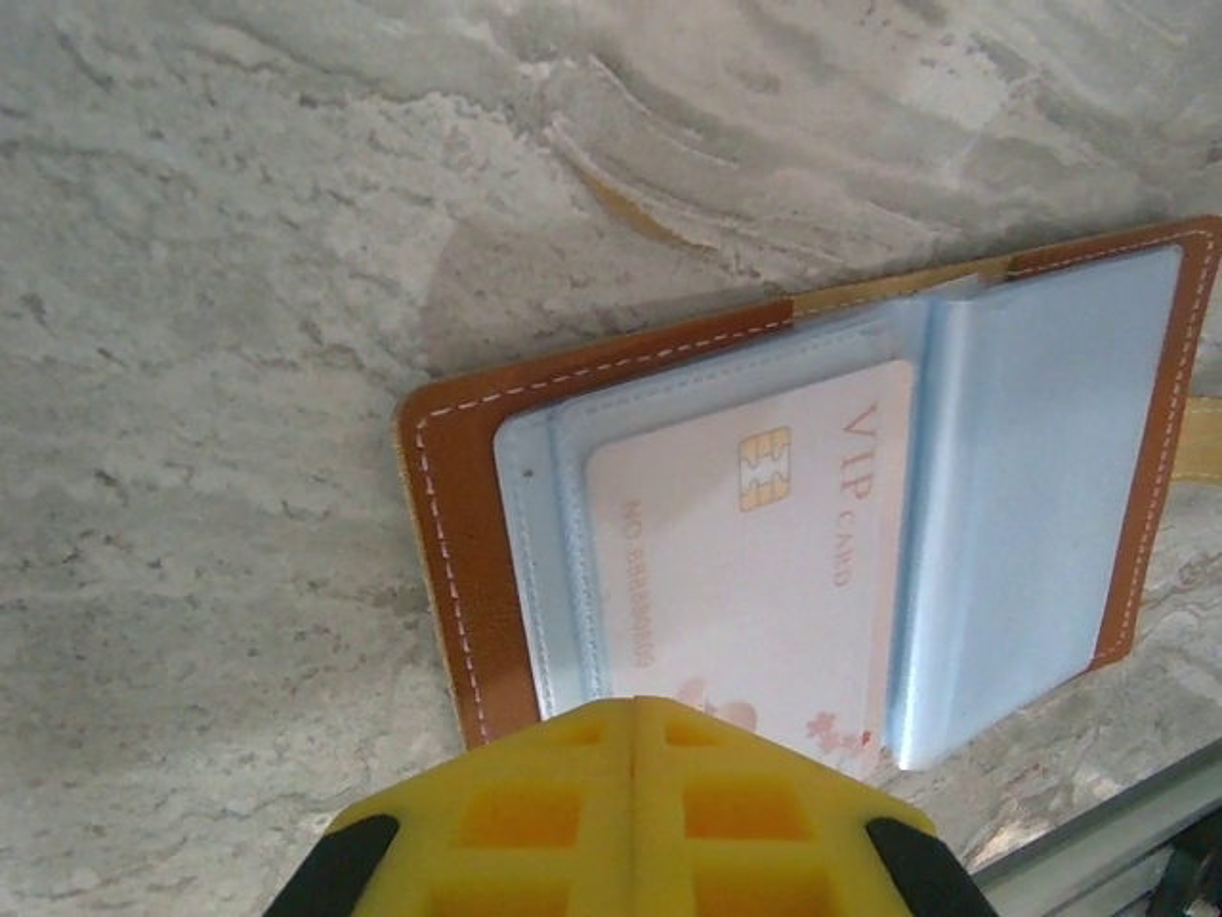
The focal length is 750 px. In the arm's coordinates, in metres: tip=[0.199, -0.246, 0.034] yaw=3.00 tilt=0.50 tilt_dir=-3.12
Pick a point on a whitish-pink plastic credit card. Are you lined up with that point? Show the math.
Whitish-pink plastic credit card: pixel (745, 554)
Where the gripper would land: (586, 683)
Gap right in the image ≈ 0.025 m
Gap up in the image ≈ 0.014 m
Image right, in the arm's axes = (cos(yaw), sin(yaw)) = (cos(3.00), sin(3.00)) = (-0.990, 0.141)
Image up, in the arm's axes = (-sin(yaw), cos(yaw)) = (-0.141, -0.990)
Move = gap right × image right + gap up × image up = 0.025 × (-0.990, 0.141) + 0.014 × (-0.141, -0.990) = (-0.027, -0.010) m
New position = tip + move = (0.199, -0.246) + (-0.027, -0.010) = (0.172, -0.256) m
Distance to move = √((-0.027)² + (-0.010)²) = 0.029 m
Lined up (within 0.02 m)? 0.029 ≥ 0.02, so no
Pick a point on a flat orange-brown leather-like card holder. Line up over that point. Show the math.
Flat orange-brown leather-like card holder: pixel (459, 535)
Where the gripper would land: (586, 683)
Gap right in the image ≈ -0.015 m
Gap up in the image ≈ 0.025 m
Image right, in the arm's axes = (cos(yaw), sin(yaw)) = (cos(3.00), sin(3.00)) = (-0.990, 0.141)
Image up, in the arm's axes = (-sin(yaw), cos(yaw)) = (-0.141, -0.990)
Move = gap right × image right + gap up × image up = -0.015 × (-0.990, 0.141) + 0.025 × (-0.141, -0.990) = (0.011, -0.027) m
New position = tip + move = (0.199, -0.246) + (0.011, -0.027) = (0.210, -0.273) m
Distance to move = √(0.011² + (-0.027)²) = 0.029 m
Already lined up (within 0.02 m)? 0.029 ≥ 0.02, so no
